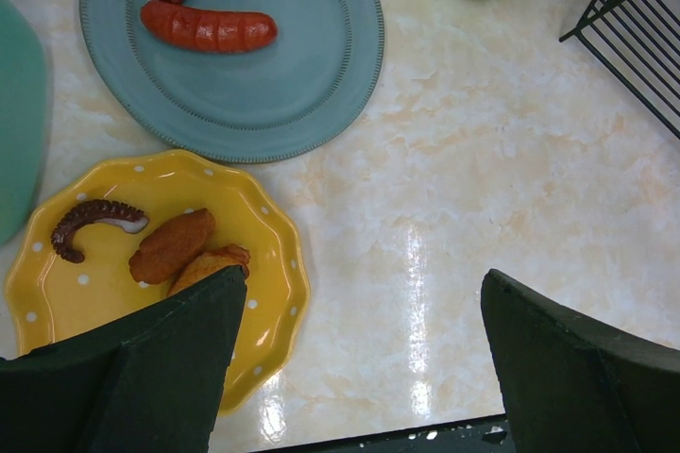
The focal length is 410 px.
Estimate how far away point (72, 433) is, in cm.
6.4
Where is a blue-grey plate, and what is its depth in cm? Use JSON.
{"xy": [250, 108], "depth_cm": 31.6}
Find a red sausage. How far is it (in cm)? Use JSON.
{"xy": [228, 32], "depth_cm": 29.2}
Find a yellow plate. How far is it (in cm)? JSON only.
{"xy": [67, 297], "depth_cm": 27.9}
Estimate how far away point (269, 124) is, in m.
0.317
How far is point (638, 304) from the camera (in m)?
0.417
